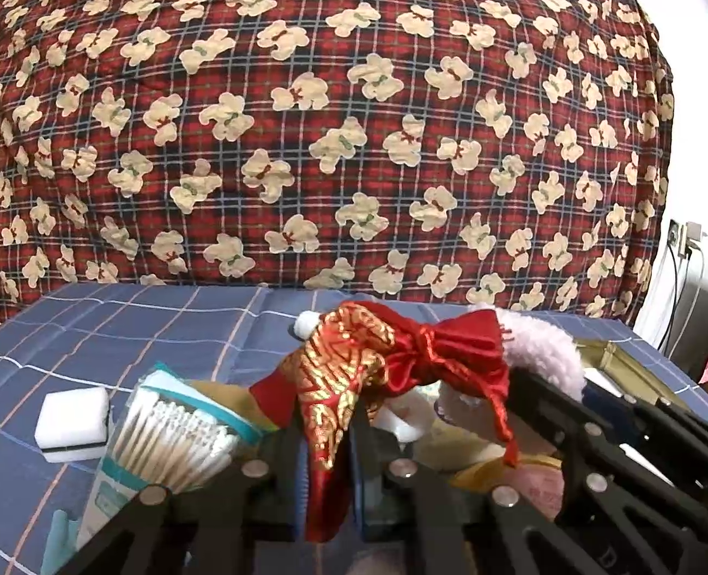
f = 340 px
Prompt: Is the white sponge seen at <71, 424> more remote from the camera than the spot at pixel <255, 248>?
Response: nope

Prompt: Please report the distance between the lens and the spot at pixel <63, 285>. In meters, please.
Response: around 0.424 meters

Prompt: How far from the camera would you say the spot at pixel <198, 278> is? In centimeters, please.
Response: around 48.2 centimeters

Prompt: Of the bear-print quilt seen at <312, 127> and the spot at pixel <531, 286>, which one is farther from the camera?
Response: the spot at pixel <531, 286>

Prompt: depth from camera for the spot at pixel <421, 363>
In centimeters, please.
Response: around 11.2 centimeters

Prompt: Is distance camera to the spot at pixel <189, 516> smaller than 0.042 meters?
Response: nope

